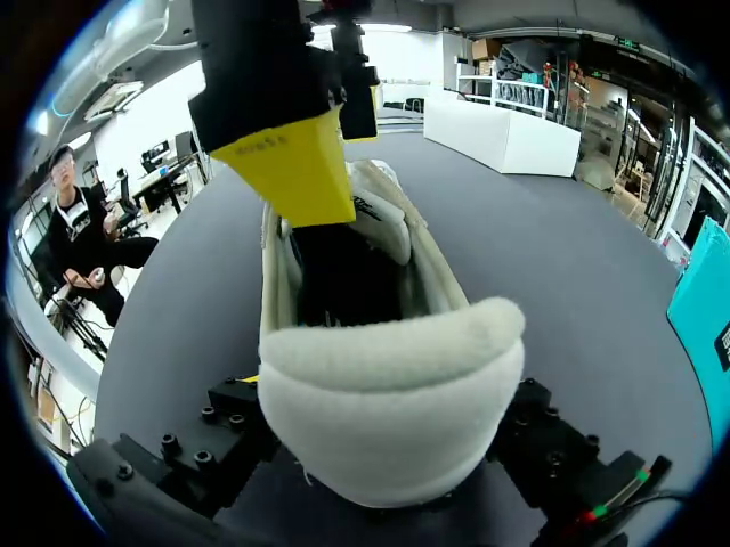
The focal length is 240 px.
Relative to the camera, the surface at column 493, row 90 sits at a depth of 103 inches.
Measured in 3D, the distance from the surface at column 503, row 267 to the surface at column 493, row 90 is 166 inches.
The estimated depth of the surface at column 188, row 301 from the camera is 7 inches.
